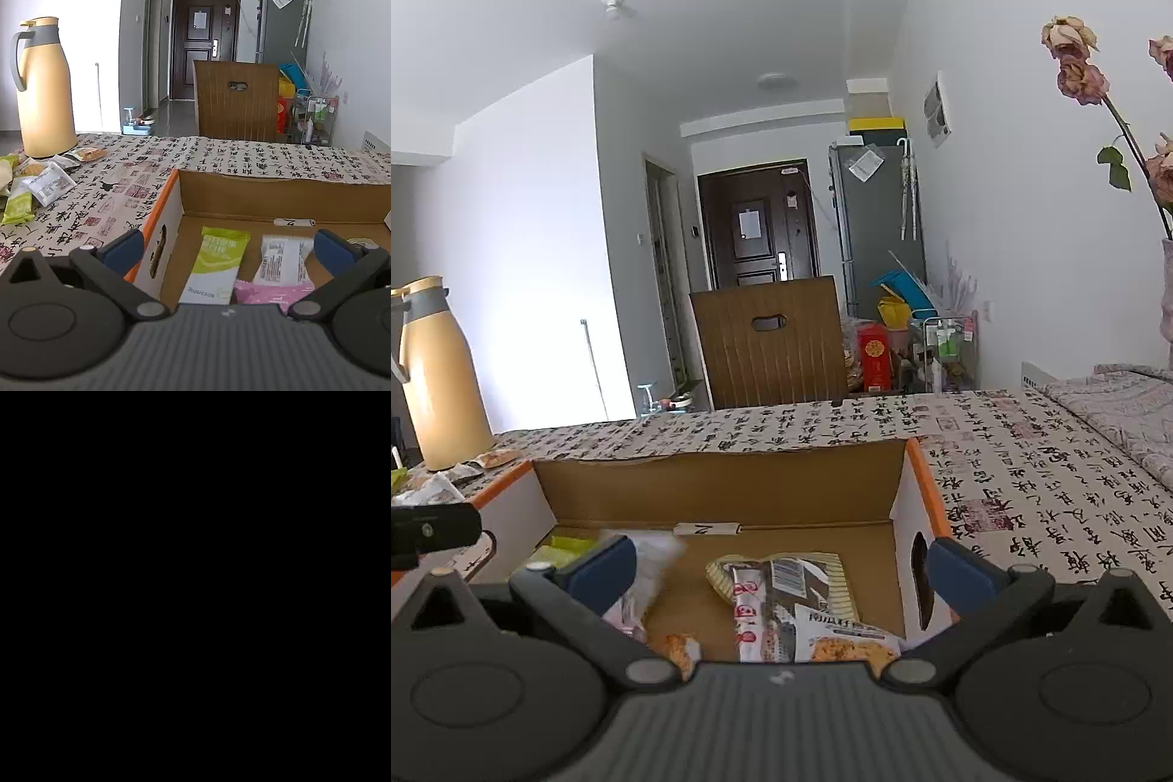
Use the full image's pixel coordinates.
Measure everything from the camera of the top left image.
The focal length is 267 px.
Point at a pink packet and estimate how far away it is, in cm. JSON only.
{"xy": [270, 292], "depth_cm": 22.2}
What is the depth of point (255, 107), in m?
1.153
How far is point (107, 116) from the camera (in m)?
2.563
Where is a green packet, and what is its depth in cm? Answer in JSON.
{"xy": [217, 265], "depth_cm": 24.5}
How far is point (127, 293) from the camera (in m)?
0.064
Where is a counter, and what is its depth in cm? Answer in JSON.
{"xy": [120, 191], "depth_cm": 39.4}
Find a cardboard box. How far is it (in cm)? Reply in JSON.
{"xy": [291, 191], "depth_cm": 33.1}
